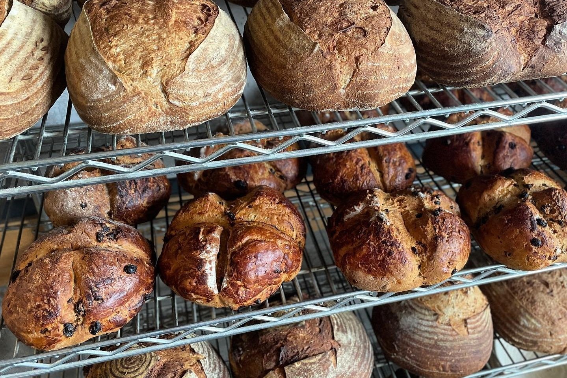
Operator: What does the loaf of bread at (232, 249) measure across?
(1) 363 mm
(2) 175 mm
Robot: (2)
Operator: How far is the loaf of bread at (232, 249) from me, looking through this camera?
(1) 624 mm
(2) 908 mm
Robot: (1)
